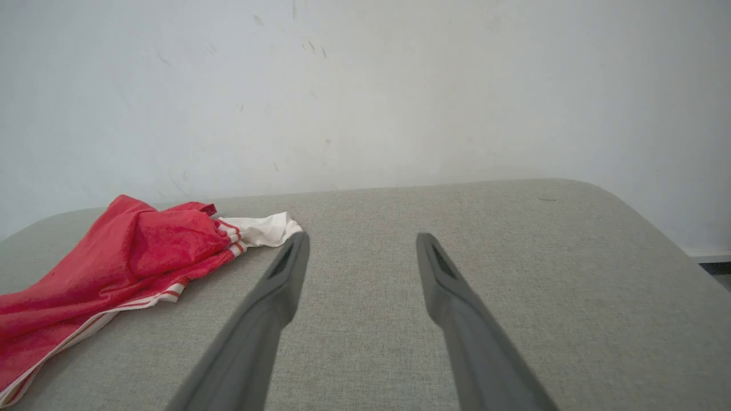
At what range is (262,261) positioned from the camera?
0.321m

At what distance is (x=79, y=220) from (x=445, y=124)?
0.697 meters

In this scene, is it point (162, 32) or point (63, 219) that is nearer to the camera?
point (162, 32)

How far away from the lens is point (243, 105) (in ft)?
1.642

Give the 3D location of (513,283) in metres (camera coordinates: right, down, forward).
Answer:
(0.135, 0.072, 0.252)

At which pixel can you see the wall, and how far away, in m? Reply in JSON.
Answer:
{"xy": [365, 85], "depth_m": 0.456}

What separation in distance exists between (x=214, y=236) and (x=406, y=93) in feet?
1.153

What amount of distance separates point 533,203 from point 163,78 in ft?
2.061

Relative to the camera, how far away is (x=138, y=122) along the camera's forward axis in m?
0.547

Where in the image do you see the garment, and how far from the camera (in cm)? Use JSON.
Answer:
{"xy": [115, 252], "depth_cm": 25.3}

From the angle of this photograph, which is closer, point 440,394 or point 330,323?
point 440,394

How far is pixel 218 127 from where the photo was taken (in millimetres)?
531

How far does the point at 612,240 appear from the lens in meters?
0.289

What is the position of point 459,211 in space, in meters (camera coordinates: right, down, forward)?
(0.123, 0.009, 0.360)

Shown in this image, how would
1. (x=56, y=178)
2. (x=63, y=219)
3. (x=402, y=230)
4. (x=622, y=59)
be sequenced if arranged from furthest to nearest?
(x=56, y=178)
(x=63, y=219)
(x=622, y=59)
(x=402, y=230)

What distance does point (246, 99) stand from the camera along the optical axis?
492 millimetres

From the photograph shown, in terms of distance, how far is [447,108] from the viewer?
0.461 m

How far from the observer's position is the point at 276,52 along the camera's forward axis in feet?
1.453

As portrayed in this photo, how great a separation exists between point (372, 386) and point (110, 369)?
223mm
